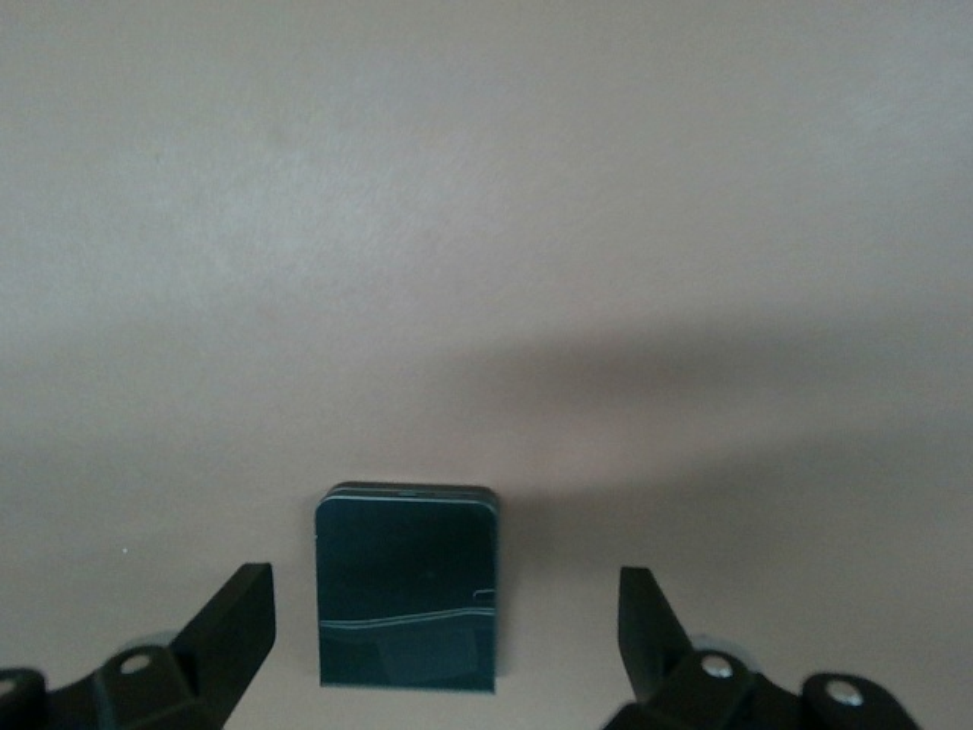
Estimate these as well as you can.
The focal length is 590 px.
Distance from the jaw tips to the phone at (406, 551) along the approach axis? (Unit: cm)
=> 6.2 cm
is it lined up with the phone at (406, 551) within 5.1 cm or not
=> yes
